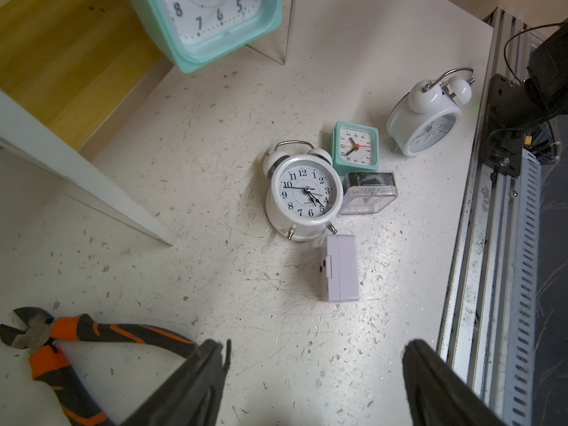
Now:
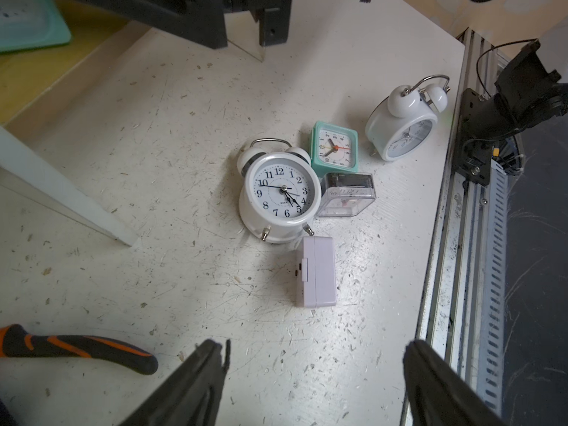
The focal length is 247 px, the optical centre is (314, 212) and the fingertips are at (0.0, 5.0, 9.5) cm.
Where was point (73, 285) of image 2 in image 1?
[127, 280]
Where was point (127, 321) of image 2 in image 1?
[172, 312]
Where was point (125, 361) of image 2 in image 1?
[172, 347]
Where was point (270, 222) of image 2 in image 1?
[295, 221]
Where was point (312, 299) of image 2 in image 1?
[336, 294]
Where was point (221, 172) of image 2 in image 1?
[249, 175]
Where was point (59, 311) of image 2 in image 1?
[117, 303]
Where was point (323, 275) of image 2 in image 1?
[346, 271]
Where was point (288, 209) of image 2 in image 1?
[312, 209]
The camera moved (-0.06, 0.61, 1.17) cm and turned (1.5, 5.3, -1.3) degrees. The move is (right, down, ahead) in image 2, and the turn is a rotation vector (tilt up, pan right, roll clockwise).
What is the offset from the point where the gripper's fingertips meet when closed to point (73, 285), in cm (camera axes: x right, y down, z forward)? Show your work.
Match in image 1: (127, 280)
Lens distortion: small
Without the rotation = (127, 280) rotated by (-1.5, -5.3, 1.3) degrees = (85, 288)
Shift in x = 85 - 73 = 12 px
Pixels from centre = 85 - 314 = -229 px
Depth = (focal length * move right - pixels from centre * move ahead) / shift = (247 * (-0.06) - (-229) * 1.17) / 12 = (-14.82 - (-267.93)) / 12 = 253.11 / 12 = 21.1 cm
Right of the camera: about -20.7 cm
Down from the camera: about 5.8 cm
From the fingertips = (right, down, depth) - fingertips = (-20.7, 5.8, 21.1) - (0.0, 5.0, 9.5) = (-20.7, 0.8, 11.6) cm
Is that point where the fingertips would close? no
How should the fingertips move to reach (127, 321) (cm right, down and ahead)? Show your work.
Match in image 1: (172, 312)
Lens distortion: small
Without the rotation = (172, 312) rotated by (-1.5, -5.3, 1.3) degrees = (135, 322)
Shift in x = 135 - 127 = 8 px, too small to triangulate
Depth by eye: about 21.4 cm
Right of the camera: about -16.2 cm
Down from the camera: about 8.8 cm
From the fingertips = (right, down, depth) - fingertips = (-16.2, 8.8, 21.4) - (0.0, 5.0, 9.5) = (-16.2, 3.8, 11.9) cm
Is that point where the fingertips would close? no
